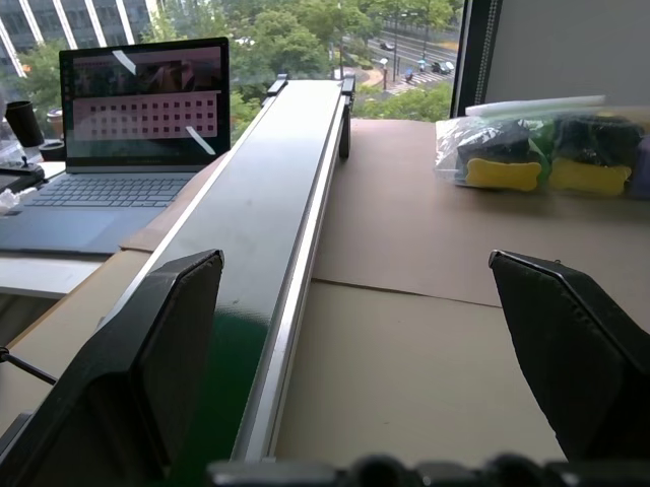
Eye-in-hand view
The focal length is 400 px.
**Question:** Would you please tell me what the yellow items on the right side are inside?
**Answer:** They are inside a clear plastic bag.

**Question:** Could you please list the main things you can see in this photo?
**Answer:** I can see black gripper fingers, a laptop, a long metal-edged track, a clear plastic bag of items, a table, and a window with trees and a street outside.

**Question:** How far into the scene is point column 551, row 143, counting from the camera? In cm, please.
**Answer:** 39.0 centimetres

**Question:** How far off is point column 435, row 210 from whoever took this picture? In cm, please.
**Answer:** 40.0 centimetres

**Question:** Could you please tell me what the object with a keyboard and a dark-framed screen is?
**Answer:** It is an open laptop.

